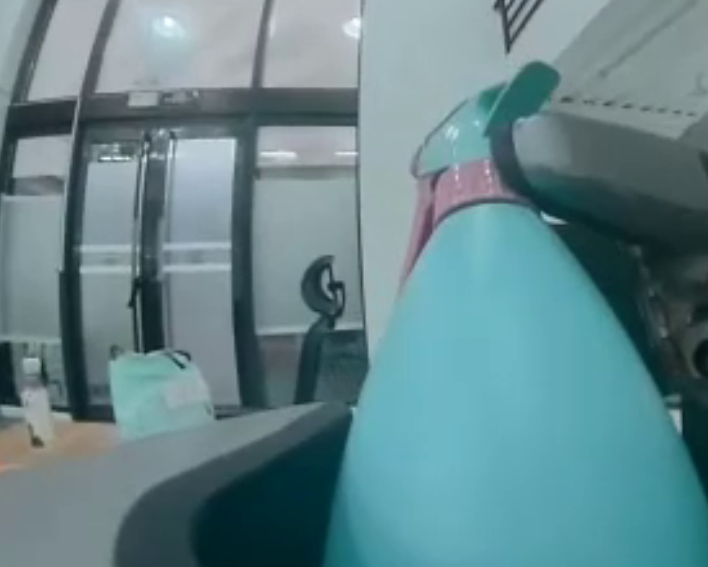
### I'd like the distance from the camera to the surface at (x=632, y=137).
Seen from the camera, the surface at (x=632, y=137) lies at a depth of 8.9 cm.

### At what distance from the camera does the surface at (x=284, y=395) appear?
The distance from the camera to the surface at (x=284, y=395) is 318.9 cm.

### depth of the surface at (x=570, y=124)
Relative to the camera, the surface at (x=570, y=124) sits at a depth of 9.0 cm.

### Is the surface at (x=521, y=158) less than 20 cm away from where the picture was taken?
yes

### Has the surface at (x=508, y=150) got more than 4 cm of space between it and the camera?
yes

